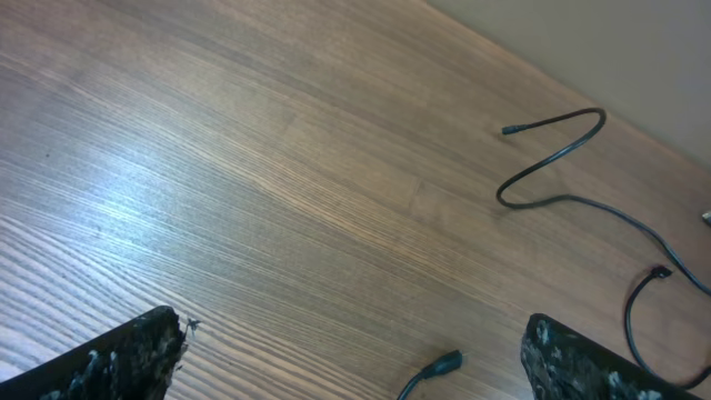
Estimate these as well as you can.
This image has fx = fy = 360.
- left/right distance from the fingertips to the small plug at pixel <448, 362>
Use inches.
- That's 3.6 in to the right.
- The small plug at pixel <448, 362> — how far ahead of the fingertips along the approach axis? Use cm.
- 17.4 cm in the pointing direction.
